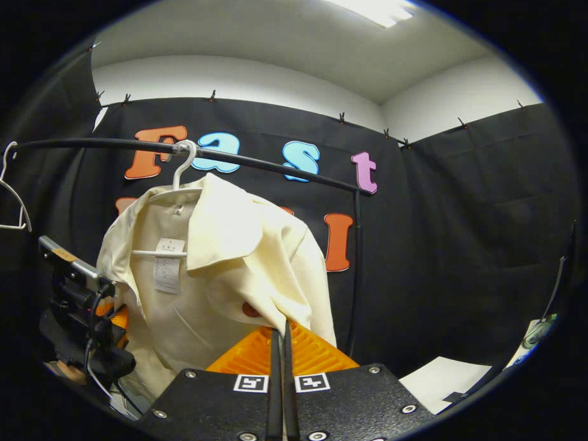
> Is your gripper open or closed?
My gripper is closed, with its fingers brought together.
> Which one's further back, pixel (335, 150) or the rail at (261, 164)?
pixel (335, 150)
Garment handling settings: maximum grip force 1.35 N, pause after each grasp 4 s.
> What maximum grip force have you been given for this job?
The maximum grip force is set to 1.35 N.
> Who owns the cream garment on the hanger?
Can't tell from the photo.
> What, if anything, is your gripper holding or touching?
It appears to be pinching the edge of the cream-coloured garment.
